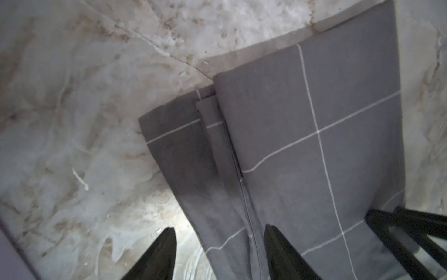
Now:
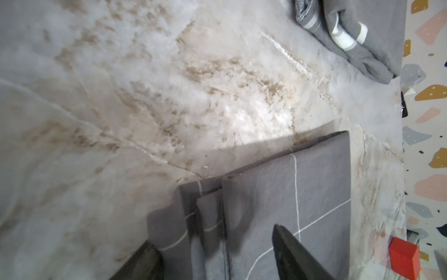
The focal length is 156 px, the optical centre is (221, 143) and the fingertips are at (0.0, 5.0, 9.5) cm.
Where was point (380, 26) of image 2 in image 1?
out of view
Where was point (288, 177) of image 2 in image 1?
[293, 71]
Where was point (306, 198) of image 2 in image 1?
[324, 94]
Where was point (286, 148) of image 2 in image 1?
[296, 43]
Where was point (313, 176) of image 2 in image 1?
[331, 67]
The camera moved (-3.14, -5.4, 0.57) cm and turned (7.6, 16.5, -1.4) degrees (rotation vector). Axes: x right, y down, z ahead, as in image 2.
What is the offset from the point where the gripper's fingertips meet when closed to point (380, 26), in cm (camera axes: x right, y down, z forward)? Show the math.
Match in image 1: out of view, so can't triangulate
Depth ≈ 15.8 cm
Right of the camera ≈ 16.1 cm
Down from the camera ≈ -11.1 cm
Offset = (right, down, depth) - fingertips = (16.1, -11.1, 15.8) - (0.0, 5.0, 9.5) = (16.1, -16.1, 6.3) cm
Between the fingers? no
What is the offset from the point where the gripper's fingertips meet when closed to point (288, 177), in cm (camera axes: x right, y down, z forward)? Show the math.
Match in image 1: (293, 71)
Lens distortion: small
Without the rotation = (293, 71) rotated by (-7.6, -16.5, 1.4) degrees = (243, 101)
Disparity in y = 101 - 177 = -76 px
Pixels from centre = 101 - 143 = -42 px
Depth = (focal length * move down - pixels from centre * move ahead) / disparity = (156 * (-5.4) - (-42) * 0.57) / (-76) = (-842.4 - (-23.94)) / (-76) = -818.46 / (-76) = 10.8 cm
Right of the camera ≈ 4.7 cm
Down from the camera ≈ 2.2 cm
Offset = (right, down, depth) - fingertips = (4.7, 2.2, 10.8) - (0.0, 5.0, 9.5) = (4.7, -2.8, 1.3) cm
Between the fingers? no
